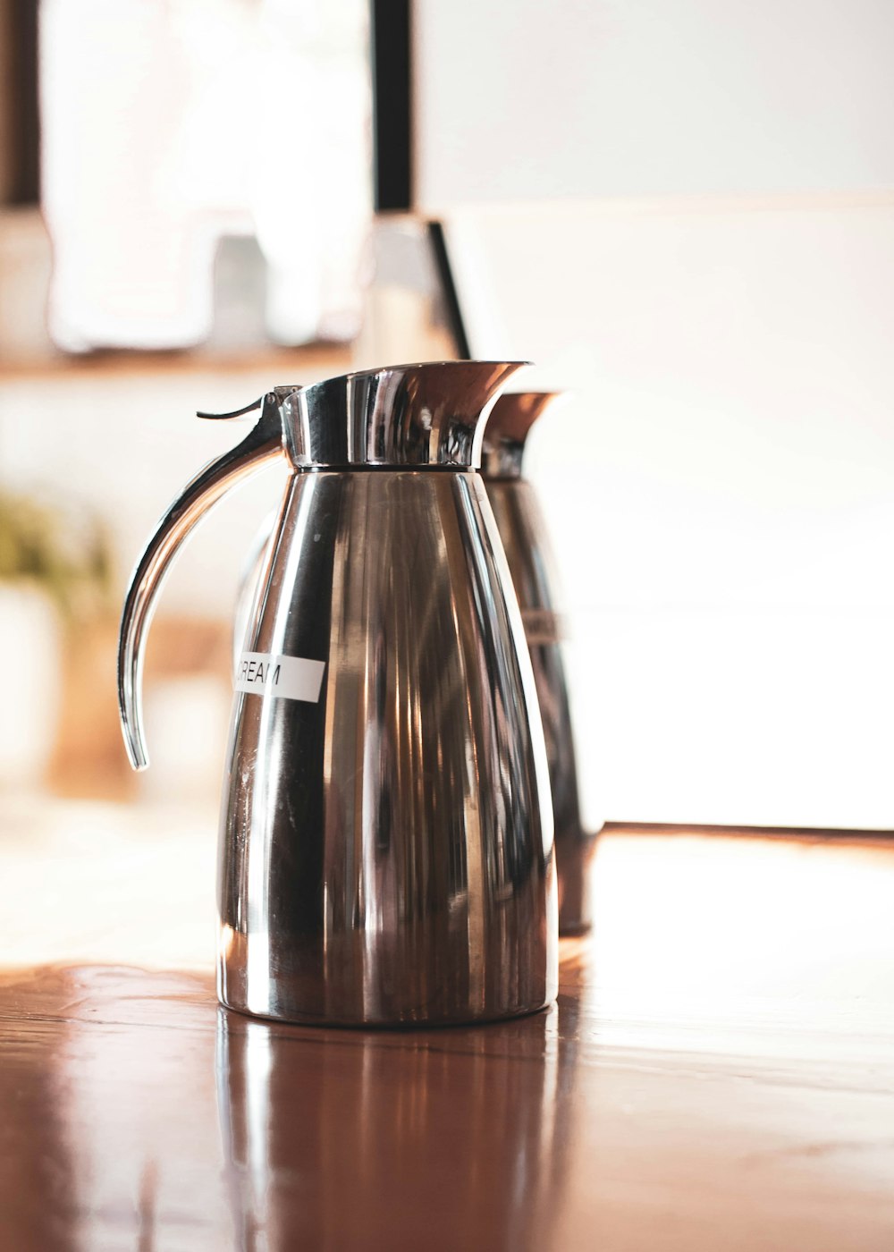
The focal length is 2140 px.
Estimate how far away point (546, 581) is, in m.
0.951
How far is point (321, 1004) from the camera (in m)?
0.779
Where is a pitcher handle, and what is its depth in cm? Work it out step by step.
Location: (171, 546)
Opposite edges: (129, 757), (268, 392)
Span in pixels = sqrt((268 - 129)^2 + (757 - 392)^2) = 391 px
Real span ≈ 14.8 cm
Distance = focal length * real span / span in pixels = 2140 * 14.8 / 391 = 81.0 cm
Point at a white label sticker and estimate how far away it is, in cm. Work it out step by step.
Location: (281, 675)
Opposite edges: (238, 670), (322, 681)
Span in pixels = sqrt((322 - 238)^2 + (681 - 670)^2) = 85 px
Real span ≈ 3.1 cm
Distance = focal length * real span / span in pixels = 2140 * 3.1 / 85 = 78.0 cm
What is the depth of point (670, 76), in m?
1.246
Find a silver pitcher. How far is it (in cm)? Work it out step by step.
Location: (375, 717)
Opposite edges: (355, 377), (394, 1023)
Span in pixels = sqrt((394 - 355)^2 + (1023 - 377)^2) = 647 px
Real span ≈ 23.5 cm
Distance = focal length * real span / span in pixels = 2140 * 23.5 / 647 = 77.7 cm
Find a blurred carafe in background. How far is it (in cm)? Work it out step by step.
Location: (541, 636)
Opposite edges: (507, 396), (582, 929)
Span in pixels = sqrt((582 - 507)^2 + (929 - 396)^2) = 538 px
Real span ≈ 23.7 cm
Distance = focal length * real span / span in pixels = 2140 * 23.7 / 538 = 94.3 cm
